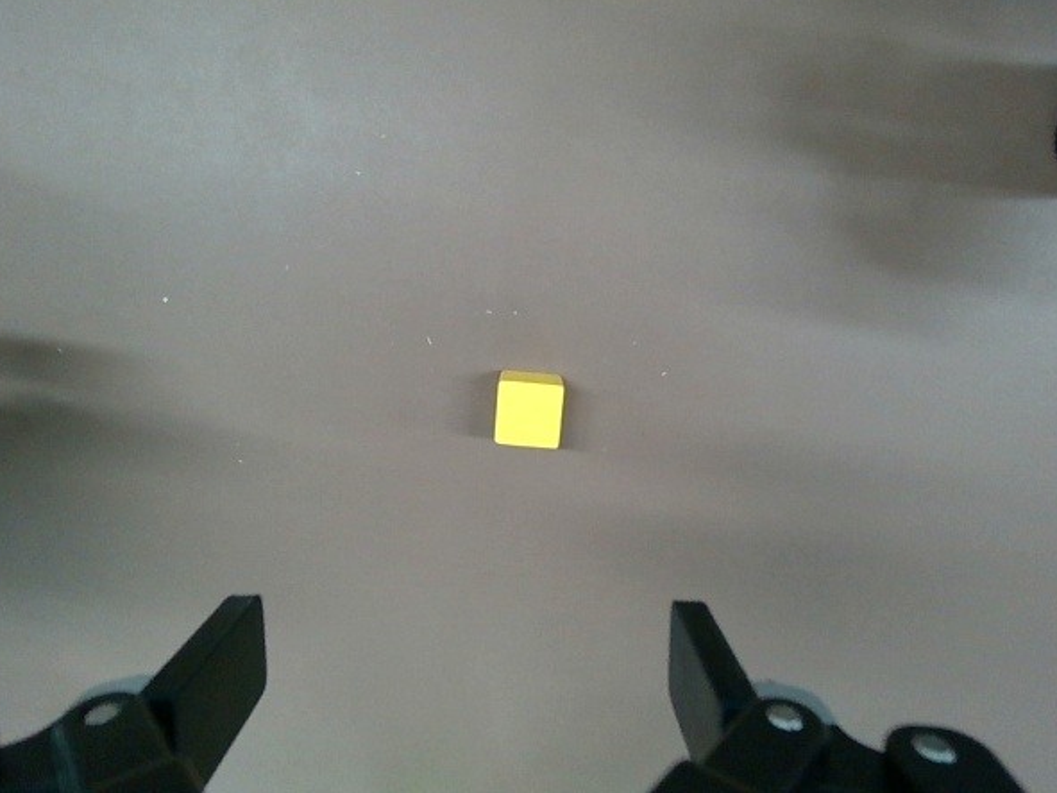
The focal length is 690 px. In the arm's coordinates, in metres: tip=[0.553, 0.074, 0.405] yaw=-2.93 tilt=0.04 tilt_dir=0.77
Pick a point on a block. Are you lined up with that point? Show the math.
Block: at (532, 410)
Where the gripper would land: (517, 376)
Gap right in the image ≈ 0.011 m
Gap up in the image ≈ -0.024 m
Image right, in the arm's axes = (cos(yaw), sin(yaw)) = (cos(-2.93), sin(-2.93)) = (-0.978, -0.210)
Image up, in the arm's axes = (-sin(yaw), cos(yaw)) = (0.210, -0.978)
Move = gap right × image right + gap up × image up = 0.011 × (-0.978, -0.210) + (-0.024) × (0.210, -0.978) = (-0.016, 0.021) m
Target = tip + move = (0.553, 0.074) + (-0.016, 0.021) = (0.537, 0.095) m
Length of the move = √((-0.016)² + 0.021²) = 0.026 m
Lined up (within 0.02 m)? 0.026 ≥ 0.02, so no
